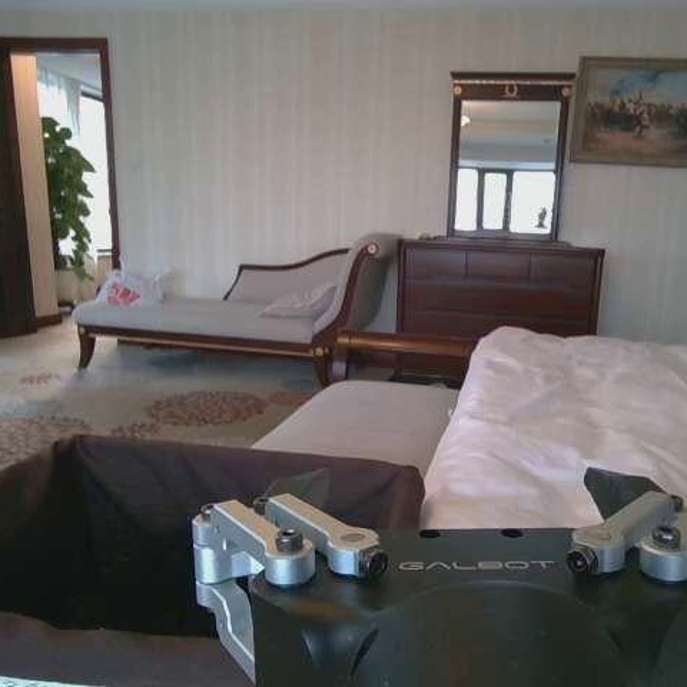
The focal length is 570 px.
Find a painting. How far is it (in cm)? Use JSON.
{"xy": [644, 110], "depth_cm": 335.2}
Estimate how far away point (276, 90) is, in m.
3.620
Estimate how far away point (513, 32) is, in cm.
336.7
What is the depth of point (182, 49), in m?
3.648
